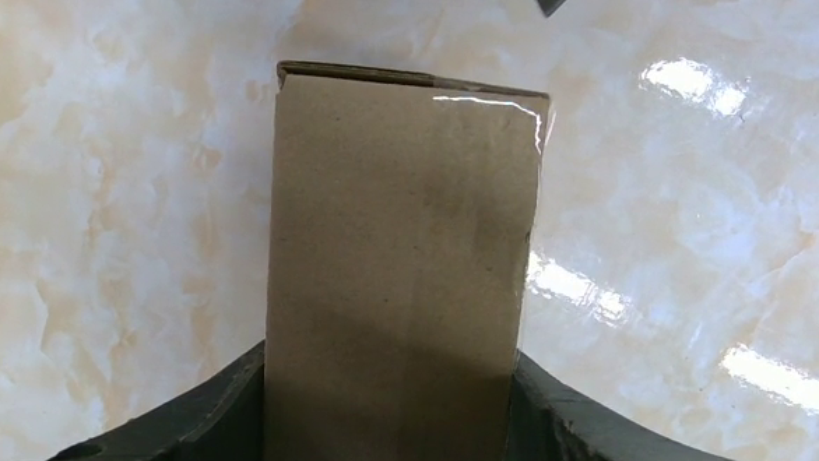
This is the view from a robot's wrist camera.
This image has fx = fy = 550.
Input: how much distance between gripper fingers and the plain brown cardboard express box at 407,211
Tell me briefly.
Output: 56 millimetres from the fingertips.
